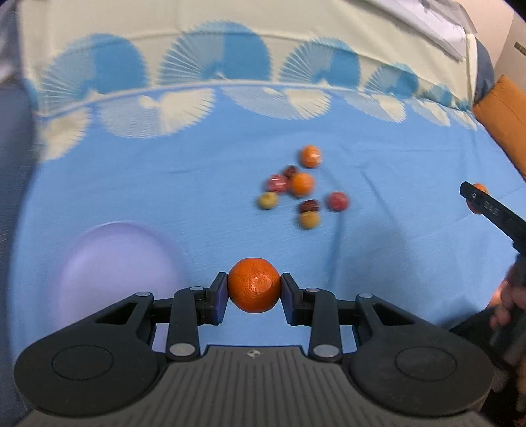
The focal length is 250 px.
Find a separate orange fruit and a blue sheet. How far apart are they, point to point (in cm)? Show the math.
Separate orange fruit: at (311, 154), depth ≈ 40.8 cm
Blue sheet: at (410, 243), depth ≈ 34.9 cm
Offset in the image plane ≈ 22.2 cm
Depth offset = 40.8 - 34.9 = 5.9 cm
Straight-line distance = sqrt(offset in the image plane^2 + depth offset^2) = sqrt(22.2^2 + 5.9^2) = 23.0 cm
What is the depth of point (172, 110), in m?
0.476
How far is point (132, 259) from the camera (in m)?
0.288
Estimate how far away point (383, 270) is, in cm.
31.8
